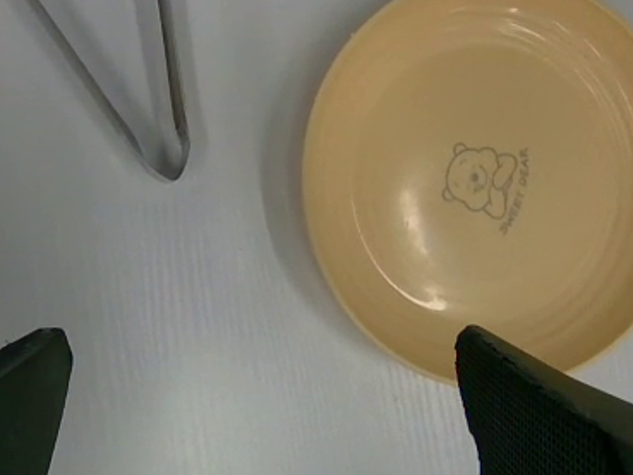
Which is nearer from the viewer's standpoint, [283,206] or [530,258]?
[283,206]

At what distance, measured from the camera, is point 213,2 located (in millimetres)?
317

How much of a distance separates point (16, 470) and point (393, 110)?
25.8 centimetres

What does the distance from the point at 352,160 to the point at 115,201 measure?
114mm

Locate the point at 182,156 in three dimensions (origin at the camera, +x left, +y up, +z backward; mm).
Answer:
(63, 38, -313)

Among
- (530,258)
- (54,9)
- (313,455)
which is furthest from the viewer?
(530,258)

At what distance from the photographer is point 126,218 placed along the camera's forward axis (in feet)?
1.007

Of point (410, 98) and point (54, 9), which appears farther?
point (410, 98)

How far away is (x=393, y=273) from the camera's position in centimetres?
33.3

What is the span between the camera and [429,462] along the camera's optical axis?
13.56 inches

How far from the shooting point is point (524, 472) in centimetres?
11.4

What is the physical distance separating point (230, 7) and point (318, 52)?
4.7 cm

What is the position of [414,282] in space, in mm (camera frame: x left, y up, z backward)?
(-48, -22, -336)

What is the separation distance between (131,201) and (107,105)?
0.046 m

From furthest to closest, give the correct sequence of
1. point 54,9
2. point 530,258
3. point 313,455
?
point 530,258 → point 313,455 → point 54,9

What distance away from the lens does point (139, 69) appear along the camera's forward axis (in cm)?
30.9

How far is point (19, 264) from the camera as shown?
0.295 metres

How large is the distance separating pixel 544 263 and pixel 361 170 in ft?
0.357

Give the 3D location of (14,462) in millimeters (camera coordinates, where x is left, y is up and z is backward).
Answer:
(54, -40, -113)

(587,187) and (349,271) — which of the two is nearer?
(349,271)

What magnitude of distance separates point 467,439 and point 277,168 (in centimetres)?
17.0

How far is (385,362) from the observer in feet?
1.109

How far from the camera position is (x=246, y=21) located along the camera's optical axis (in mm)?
321
